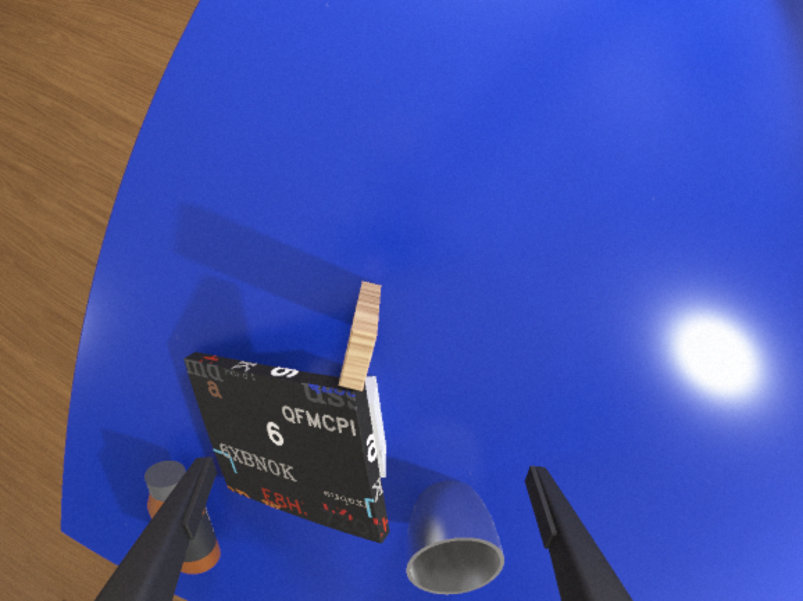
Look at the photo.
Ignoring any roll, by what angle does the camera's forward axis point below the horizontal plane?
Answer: About 71 degrees
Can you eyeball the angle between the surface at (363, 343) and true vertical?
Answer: About 90 degrees
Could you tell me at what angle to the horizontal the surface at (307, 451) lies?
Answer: About 25 degrees
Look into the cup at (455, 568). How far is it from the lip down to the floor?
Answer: About 58 mm
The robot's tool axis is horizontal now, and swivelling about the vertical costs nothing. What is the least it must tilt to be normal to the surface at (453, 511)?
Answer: About 4 degrees
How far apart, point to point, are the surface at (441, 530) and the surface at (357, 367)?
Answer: About 126 mm
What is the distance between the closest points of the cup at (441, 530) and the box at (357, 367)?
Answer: About 113 mm
